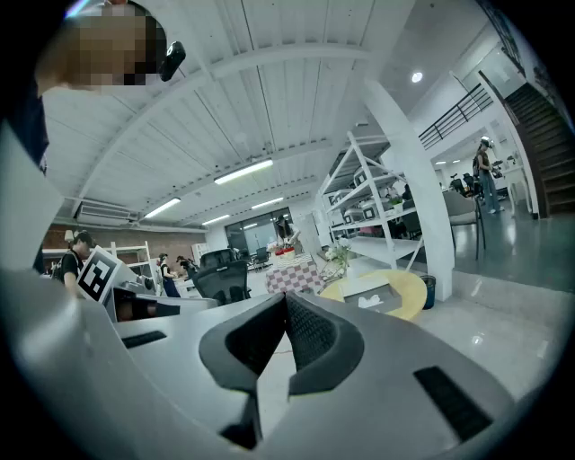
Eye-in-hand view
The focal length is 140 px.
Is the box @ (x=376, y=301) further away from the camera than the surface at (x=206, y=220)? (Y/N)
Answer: N
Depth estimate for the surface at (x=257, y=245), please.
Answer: 5.05 m
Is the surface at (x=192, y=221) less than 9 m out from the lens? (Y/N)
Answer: Y
